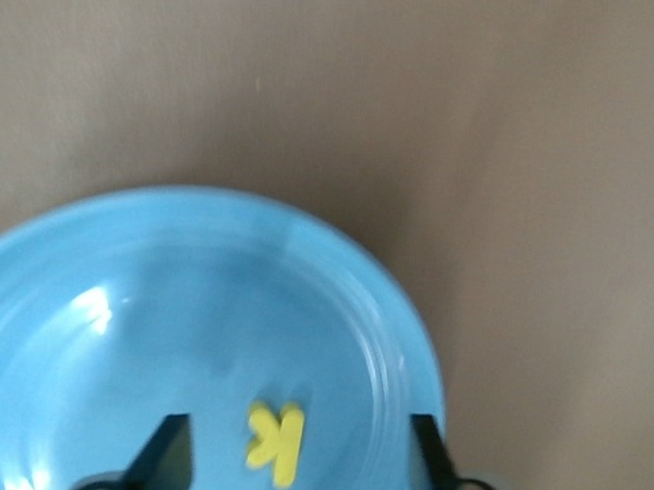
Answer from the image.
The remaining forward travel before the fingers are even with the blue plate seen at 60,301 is two centimetres.
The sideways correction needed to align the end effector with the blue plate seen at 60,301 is eight centimetres to the left.
